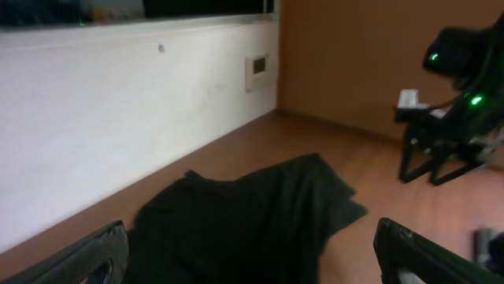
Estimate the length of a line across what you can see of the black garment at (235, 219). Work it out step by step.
Real size ~ 48.3 cm
Endpoints: (137, 219), (356, 219)
Size in pixels = 356 - 137 = 219 px
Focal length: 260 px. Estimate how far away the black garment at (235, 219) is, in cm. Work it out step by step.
Depth = focal length * real size / size in pixels = 260 * 48.3 / 219 = 57.3 cm
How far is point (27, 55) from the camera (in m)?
0.45
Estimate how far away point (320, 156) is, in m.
0.81
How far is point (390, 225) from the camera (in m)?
0.09
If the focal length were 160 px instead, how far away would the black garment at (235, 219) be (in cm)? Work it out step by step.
Depth = focal length * real size / size in pixels = 160 * 48.3 / 219 = 35.3 cm
